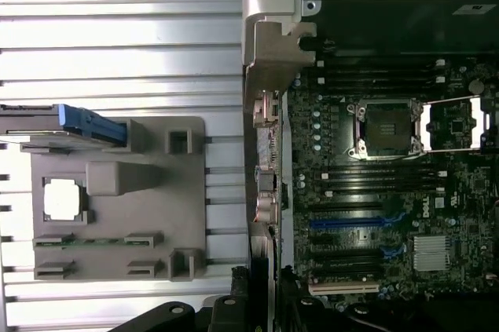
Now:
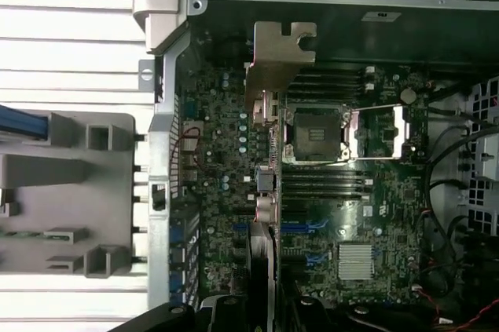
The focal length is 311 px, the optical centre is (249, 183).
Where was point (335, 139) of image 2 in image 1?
[405, 133]
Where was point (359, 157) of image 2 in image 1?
[431, 150]
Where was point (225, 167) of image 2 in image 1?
[300, 165]
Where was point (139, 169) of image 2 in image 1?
[209, 172]
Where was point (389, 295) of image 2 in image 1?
[463, 285]
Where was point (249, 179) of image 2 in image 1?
[327, 176]
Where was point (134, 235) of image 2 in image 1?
[209, 237]
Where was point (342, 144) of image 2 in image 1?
[412, 137]
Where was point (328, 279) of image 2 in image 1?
[403, 271]
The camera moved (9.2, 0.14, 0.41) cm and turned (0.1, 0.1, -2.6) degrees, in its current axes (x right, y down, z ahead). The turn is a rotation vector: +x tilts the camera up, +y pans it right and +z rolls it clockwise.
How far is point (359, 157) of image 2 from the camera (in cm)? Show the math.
In image 1: (431, 150)
Lens distortion: small
Without the rotation = (431, 150) rotated by (-0.1, -0.1, 2.6) degrees = (432, 159)
Disparity in x = 432 - 359 = 73 px
Pixels from centre = 432 - 249 = 183 px
Depth = (focal length * move right - pixels from centre * move ahead) / disparity = (311 * 9.2 - 183 * 0.41) / 73 = (2861.2 - 75.03) / 73 = 2786.17 / 73 = 38.2 cm
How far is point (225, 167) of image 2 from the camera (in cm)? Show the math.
In image 1: (300, 165)
Lens distortion: small
Without the rotation = (300, 165) rotated by (-0.1, -0.1, 2.6) degrees = (300, 168)
Disparity in x = 300 - 225 = 75 px
Pixels from centre = 300 - 249 = 51 px
Depth = (focal length * move right - pixels from centre * move ahead) / disparity = (311 * 9.2 - 51 * 0.41) / 75 = (2861.2 - 20.91) / 75 = 2840.29 / 75 = 37.9 cm
